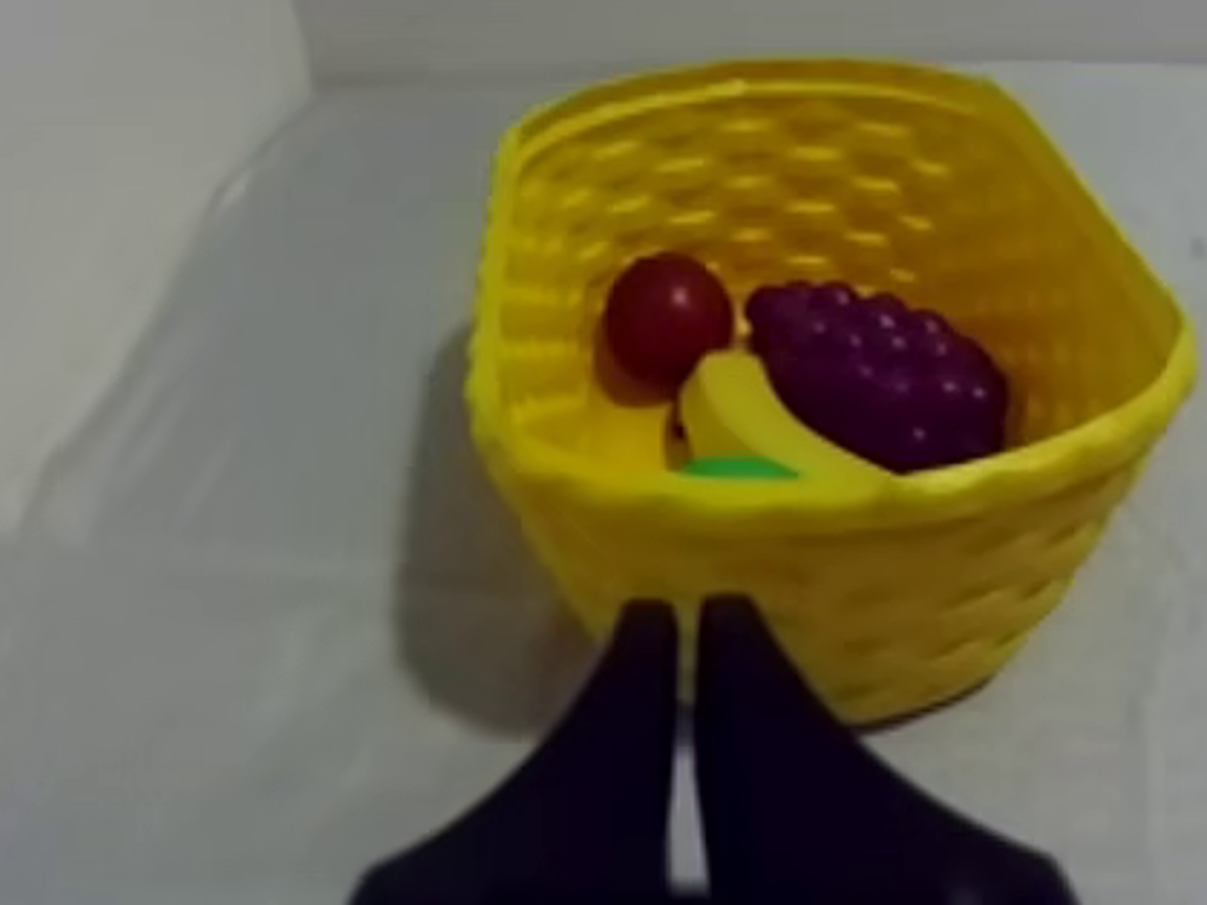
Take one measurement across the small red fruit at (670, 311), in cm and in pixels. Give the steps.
Physical span: about 5.0 cm
Edge pixels: (613, 363), (712, 274)
Apparent span = sqrt((712 - 613)^2 + (363 - 274)^2) = 133 px
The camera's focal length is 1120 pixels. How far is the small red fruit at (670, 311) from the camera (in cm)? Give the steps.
Distance from the camera = focal length * physical span / apparent span = 1120 * 5.0 / 133 = 42.1 cm
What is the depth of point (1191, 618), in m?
0.33
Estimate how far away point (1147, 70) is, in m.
0.64
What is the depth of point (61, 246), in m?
0.47
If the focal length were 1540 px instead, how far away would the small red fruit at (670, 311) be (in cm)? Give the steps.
Distance from the camera = focal length * physical span / apparent span = 1540 * 5.0 / 133 = 57.9 cm
